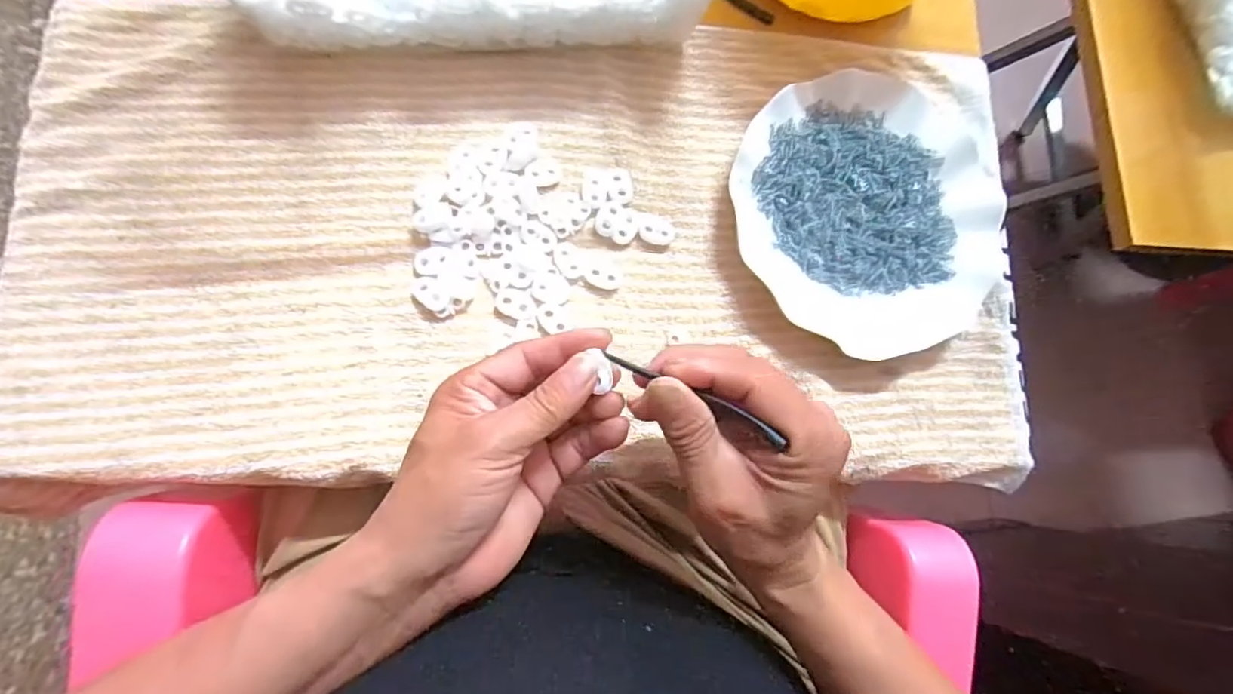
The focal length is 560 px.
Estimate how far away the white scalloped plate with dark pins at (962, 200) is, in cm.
36.3
